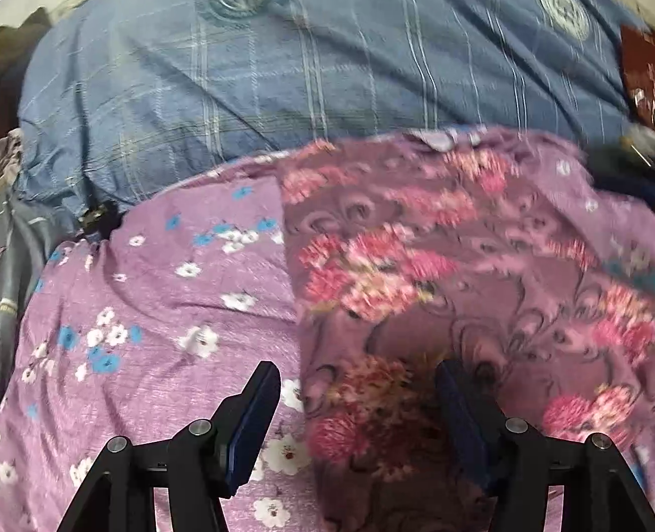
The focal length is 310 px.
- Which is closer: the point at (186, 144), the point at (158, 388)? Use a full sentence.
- Weighing the point at (186, 144) against the point at (158, 388) for camera distance, the nearer is the point at (158, 388).
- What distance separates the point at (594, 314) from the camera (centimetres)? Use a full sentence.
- Measured from the camera, the point at (594, 314) is 12.9 cm away.
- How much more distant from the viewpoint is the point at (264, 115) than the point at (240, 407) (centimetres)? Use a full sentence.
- Along the optical axis, the point at (264, 115) lies beyond the point at (240, 407) by 26.5 cm.
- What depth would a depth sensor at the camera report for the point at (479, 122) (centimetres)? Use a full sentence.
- The depth at the point at (479, 122) is 34.1 cm.
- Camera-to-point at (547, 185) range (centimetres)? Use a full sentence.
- From the lens, the point at (547, 185) is about 28.9 cm away.
